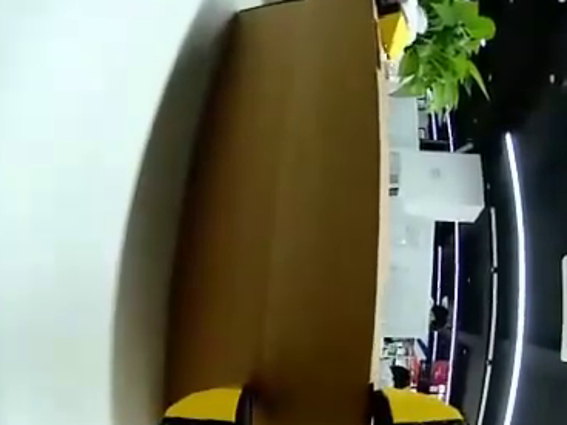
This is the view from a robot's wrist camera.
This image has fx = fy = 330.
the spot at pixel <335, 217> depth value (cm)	11.1
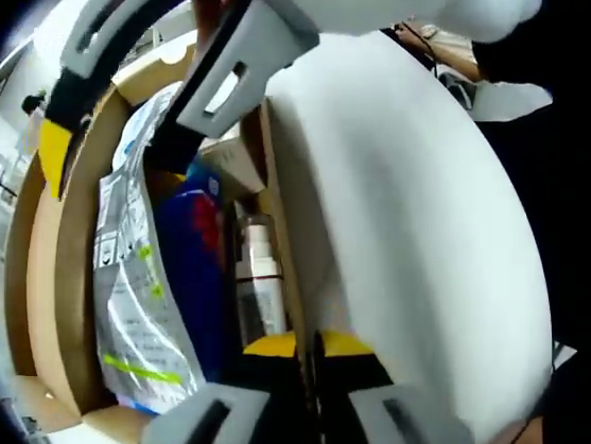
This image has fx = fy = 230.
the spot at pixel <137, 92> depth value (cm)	16.1
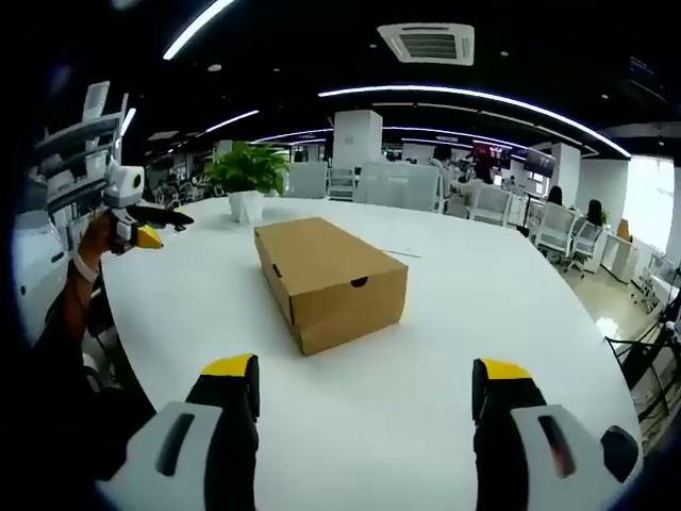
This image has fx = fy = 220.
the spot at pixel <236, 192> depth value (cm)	77.1
